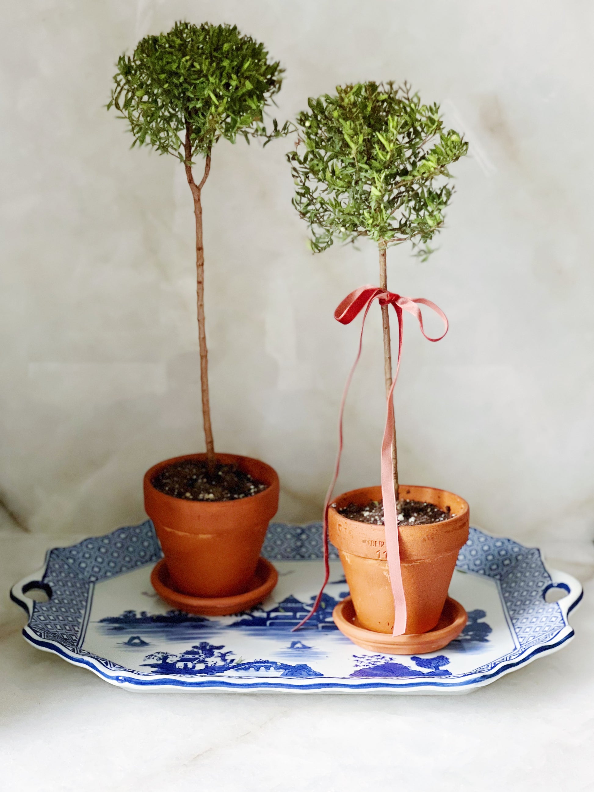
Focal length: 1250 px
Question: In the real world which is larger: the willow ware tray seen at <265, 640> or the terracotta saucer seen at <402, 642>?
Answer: The willow ware tray is the bigger object.

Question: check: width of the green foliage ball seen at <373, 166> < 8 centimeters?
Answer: No.

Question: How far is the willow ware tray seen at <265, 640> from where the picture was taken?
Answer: 101.0 centimeters or so.

